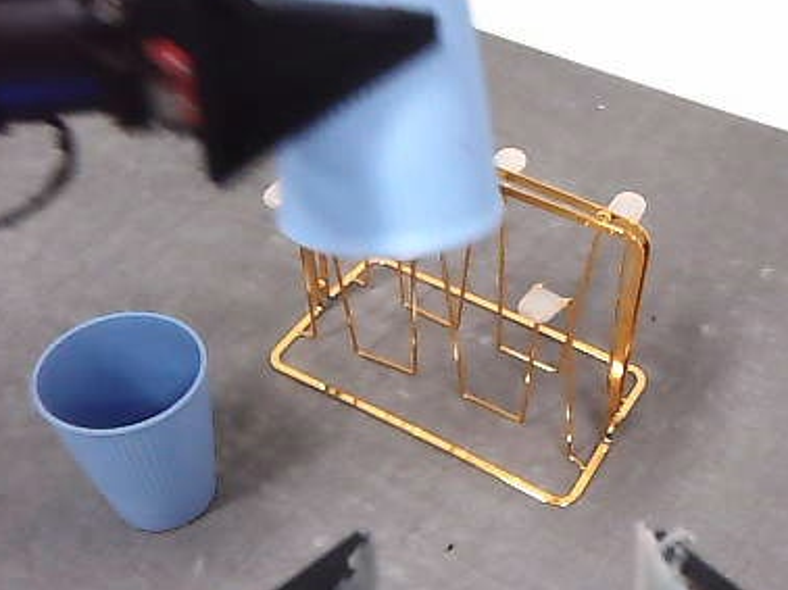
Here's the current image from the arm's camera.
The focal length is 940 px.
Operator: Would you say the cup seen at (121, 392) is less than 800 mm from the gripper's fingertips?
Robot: yep
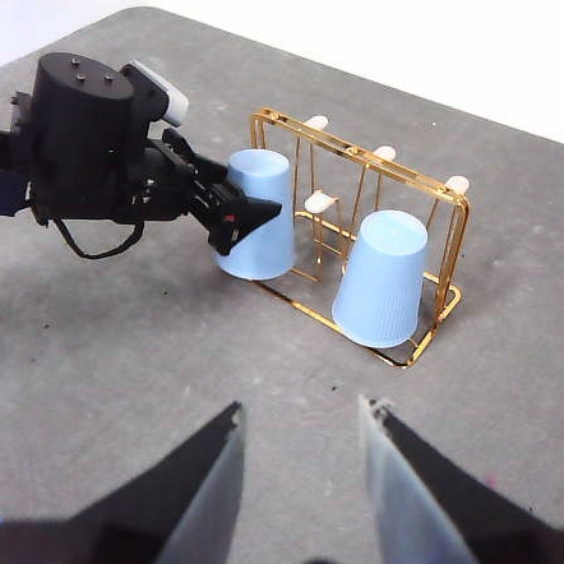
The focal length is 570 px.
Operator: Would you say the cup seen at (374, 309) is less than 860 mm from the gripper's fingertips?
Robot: yep
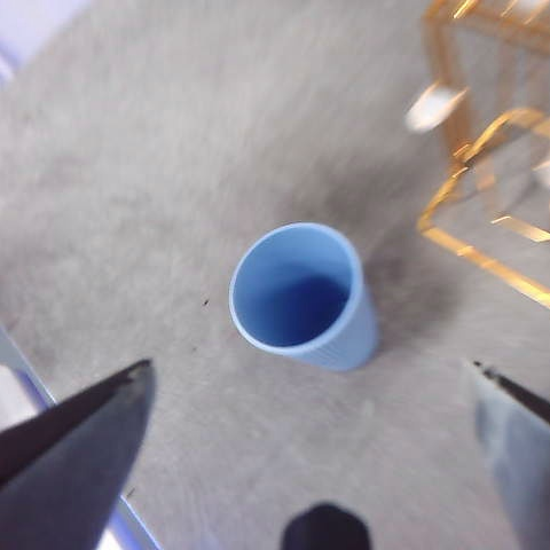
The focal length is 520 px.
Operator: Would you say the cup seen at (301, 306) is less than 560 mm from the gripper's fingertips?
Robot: yep
